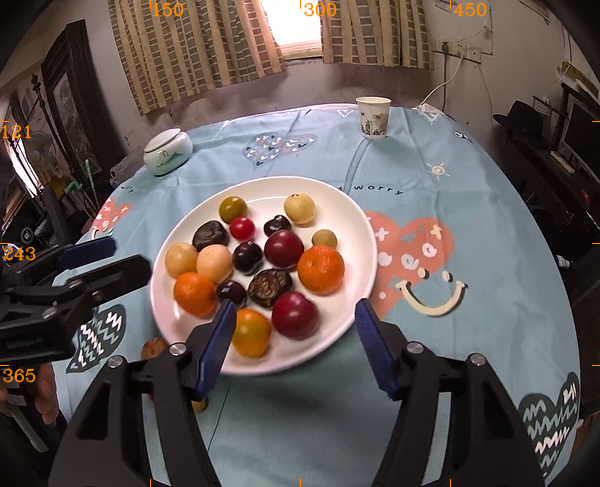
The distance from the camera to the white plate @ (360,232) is 23.7 cm.
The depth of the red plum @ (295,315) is 17.6 cm.
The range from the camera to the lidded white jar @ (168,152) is 45.9 cm.
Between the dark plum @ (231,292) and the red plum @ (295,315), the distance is 6.9 cm.
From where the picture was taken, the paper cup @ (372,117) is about 38.7 cm away.
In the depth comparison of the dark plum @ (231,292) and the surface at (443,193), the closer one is the dark plum @ (231,292).
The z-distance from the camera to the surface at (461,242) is 22.6 cm.
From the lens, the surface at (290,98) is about 96.9 cm away.
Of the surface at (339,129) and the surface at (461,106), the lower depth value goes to the surface at (339,129).
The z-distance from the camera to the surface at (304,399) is 16.4 cm.
